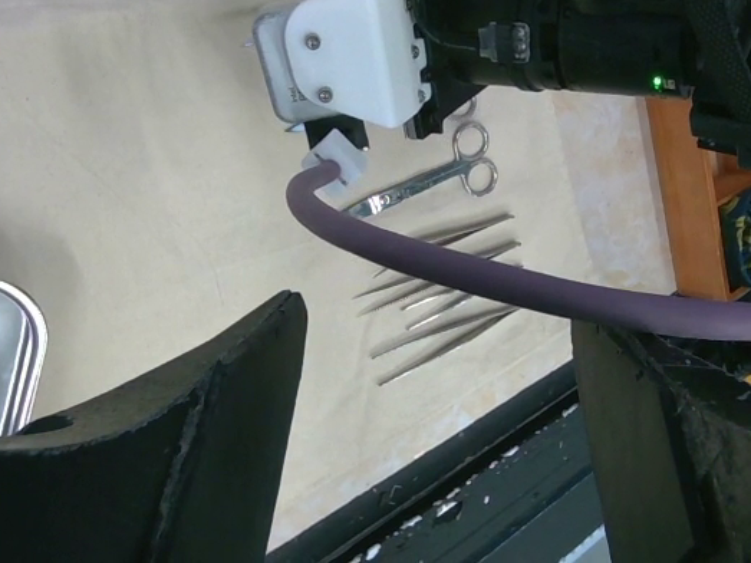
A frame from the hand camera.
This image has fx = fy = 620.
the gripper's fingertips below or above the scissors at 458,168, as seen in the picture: below
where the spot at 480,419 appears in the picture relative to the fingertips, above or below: below
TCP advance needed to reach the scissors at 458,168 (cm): 22.0
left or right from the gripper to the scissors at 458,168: right
